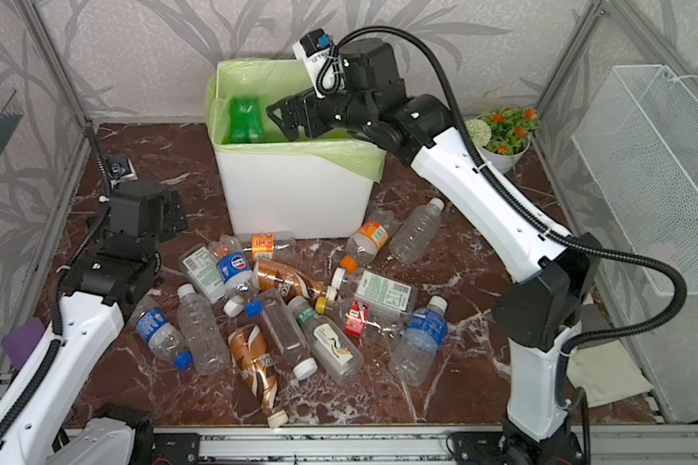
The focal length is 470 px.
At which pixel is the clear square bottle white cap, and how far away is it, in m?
(286, 329), 0.816 m
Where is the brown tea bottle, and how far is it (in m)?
(269, 273), 0.898 m
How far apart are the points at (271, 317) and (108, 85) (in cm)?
72.6
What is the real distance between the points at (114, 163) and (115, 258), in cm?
15.8
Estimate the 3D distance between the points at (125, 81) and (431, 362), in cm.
93.1
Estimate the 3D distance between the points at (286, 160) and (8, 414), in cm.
49.7
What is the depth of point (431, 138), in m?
0.554
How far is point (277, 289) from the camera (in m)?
0.896
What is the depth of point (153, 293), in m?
0.937
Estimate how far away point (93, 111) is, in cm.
125.8
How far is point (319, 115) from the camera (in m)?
0.701
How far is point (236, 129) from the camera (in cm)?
90.9
